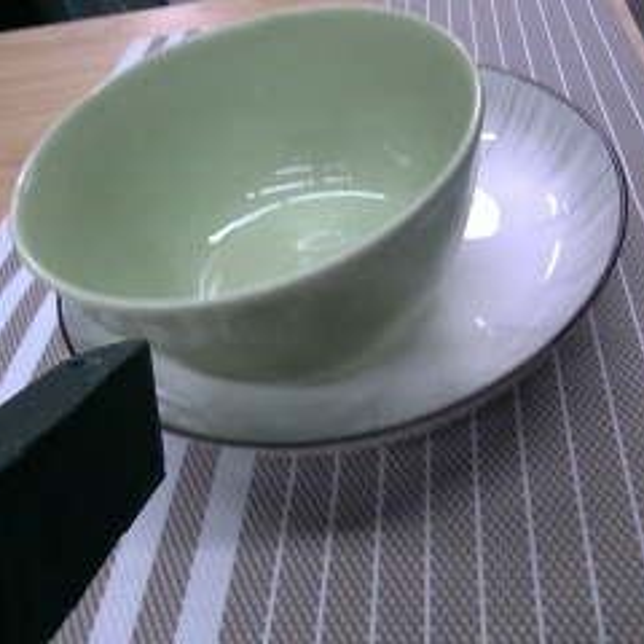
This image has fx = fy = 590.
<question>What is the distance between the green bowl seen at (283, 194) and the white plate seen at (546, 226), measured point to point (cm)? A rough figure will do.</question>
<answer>9</answer>
